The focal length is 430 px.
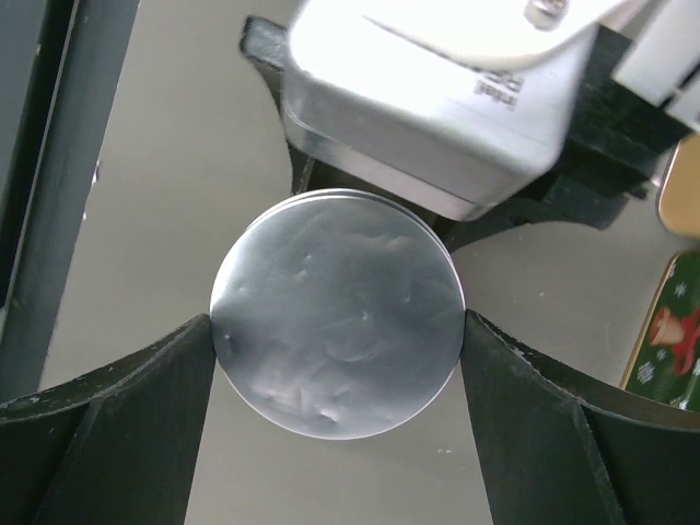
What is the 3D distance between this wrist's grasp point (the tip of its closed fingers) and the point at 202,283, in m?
0.118

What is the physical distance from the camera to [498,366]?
11.0cm

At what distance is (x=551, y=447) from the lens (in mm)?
81

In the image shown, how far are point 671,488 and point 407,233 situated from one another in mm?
90

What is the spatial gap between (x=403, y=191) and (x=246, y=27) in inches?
2.70

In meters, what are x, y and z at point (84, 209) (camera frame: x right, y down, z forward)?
(-0.143, -0.031, 0.229)

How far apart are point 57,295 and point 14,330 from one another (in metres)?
0.038

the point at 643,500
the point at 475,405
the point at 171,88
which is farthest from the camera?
the point at 171,88

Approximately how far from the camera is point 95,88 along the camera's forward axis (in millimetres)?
233

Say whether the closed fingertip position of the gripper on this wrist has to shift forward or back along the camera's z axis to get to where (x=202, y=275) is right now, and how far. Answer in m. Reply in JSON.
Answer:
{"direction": "forward", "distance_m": 0.088}

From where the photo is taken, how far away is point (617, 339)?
24.5 cm

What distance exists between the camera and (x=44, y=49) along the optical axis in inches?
8.55

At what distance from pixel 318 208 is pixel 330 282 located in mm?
24

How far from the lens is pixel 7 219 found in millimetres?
234

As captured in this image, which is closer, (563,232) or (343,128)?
(343,128)

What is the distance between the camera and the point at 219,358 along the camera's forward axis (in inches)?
5.56

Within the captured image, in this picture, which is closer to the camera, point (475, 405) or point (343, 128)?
point (343, 128)

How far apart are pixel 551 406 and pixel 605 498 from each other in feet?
0.061

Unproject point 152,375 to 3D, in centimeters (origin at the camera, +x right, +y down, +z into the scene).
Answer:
(-4.4, 2.4, 9.4)

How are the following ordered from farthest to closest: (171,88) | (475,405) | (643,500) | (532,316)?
(532,316), (171,88), (475,405), (643,500)

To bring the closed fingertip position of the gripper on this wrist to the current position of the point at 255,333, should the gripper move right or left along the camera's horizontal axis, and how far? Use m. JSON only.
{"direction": "left", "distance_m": 0.027}

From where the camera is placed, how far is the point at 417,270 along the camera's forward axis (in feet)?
0.444

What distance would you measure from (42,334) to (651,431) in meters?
0.305

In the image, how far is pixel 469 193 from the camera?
0.223 ft

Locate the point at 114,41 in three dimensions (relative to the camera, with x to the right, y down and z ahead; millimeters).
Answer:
(-126, -121, 227)

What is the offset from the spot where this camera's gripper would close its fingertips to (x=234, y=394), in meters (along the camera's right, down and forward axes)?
(-0.064, 0.055, 0.101)

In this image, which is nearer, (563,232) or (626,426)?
(626,426)
